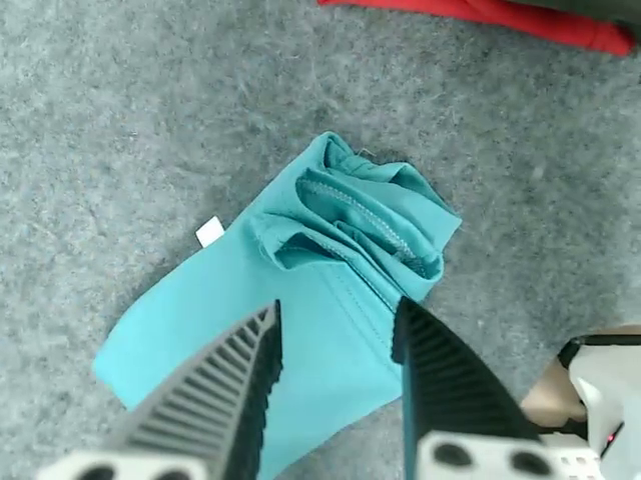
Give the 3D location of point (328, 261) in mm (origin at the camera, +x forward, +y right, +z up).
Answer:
(208, 4, -9)

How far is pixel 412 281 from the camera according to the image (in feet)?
0.672

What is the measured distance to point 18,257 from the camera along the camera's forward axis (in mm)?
246

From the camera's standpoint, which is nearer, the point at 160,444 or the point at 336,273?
the point at 160,444

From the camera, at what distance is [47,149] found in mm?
242

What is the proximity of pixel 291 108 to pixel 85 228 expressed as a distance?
0.128m

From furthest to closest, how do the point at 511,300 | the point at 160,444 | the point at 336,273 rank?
the point at 511,300 → the point at 336,273 → the point at 160,444

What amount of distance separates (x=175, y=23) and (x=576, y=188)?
0.225 metres

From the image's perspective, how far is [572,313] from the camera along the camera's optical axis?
0.776ft

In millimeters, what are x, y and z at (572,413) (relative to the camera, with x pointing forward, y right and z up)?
(245, 137, -93)

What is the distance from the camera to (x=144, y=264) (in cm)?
24.4

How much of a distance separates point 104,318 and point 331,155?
0.493 ft

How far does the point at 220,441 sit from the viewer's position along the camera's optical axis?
0.263ft

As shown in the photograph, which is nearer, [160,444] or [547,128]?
[160,444]

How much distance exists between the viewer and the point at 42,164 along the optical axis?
24.3 cm

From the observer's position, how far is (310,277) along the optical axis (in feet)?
0.705

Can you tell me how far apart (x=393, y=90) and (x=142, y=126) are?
0.133 m

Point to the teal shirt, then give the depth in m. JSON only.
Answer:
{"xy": [341, 271], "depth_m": 0.210}
